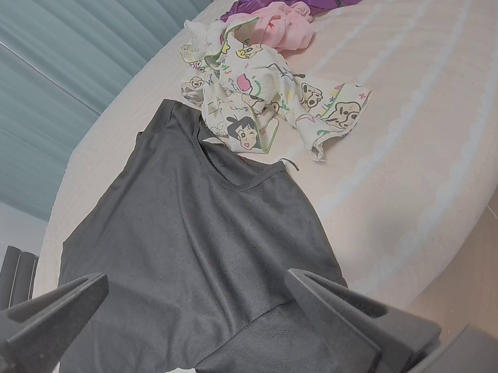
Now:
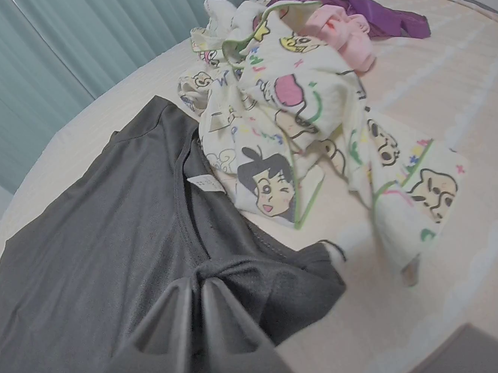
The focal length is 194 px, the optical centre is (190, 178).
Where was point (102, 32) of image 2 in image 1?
[92, 51]
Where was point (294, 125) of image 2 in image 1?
[251, 99]
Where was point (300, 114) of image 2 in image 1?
[251, 94]
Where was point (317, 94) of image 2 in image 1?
[256, 81]
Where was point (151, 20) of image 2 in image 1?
[134, 30]
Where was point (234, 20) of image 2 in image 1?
[208, 39]
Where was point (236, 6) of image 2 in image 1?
[207, 25]
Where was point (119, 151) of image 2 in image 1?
[147, 144]
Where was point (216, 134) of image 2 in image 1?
[212, 115]
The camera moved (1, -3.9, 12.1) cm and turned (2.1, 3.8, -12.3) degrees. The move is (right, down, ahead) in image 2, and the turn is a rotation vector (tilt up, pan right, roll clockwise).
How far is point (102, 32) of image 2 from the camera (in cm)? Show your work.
Match in image 1: (92, 51)
Lens distortion: too large to triangulate
Depth ≈ 111.9 cm
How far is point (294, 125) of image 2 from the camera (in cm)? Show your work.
Match in image 1: (251, 99)
Lens distortion: too large to triangulate
Depth ≈ 12.0 cm
